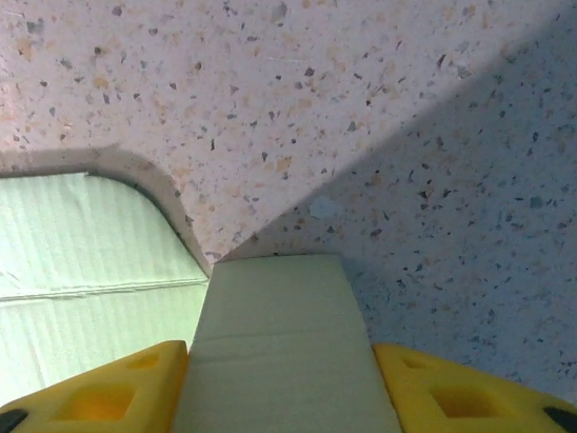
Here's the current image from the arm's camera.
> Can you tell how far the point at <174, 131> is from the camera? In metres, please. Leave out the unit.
0.114
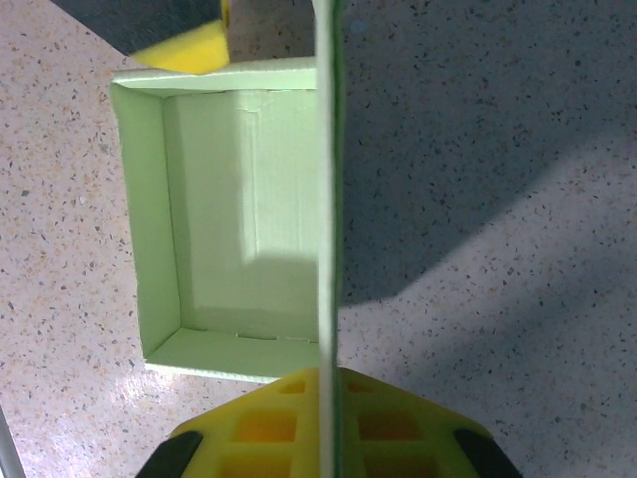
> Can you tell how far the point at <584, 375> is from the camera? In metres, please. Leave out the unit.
0.240
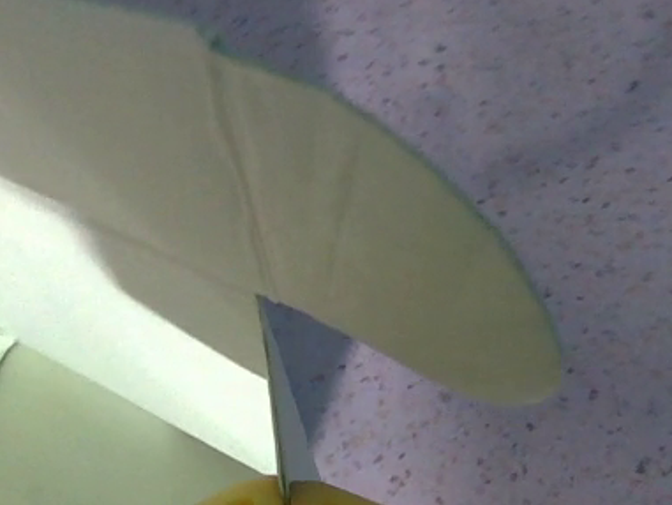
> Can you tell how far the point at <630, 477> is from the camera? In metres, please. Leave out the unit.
0.219
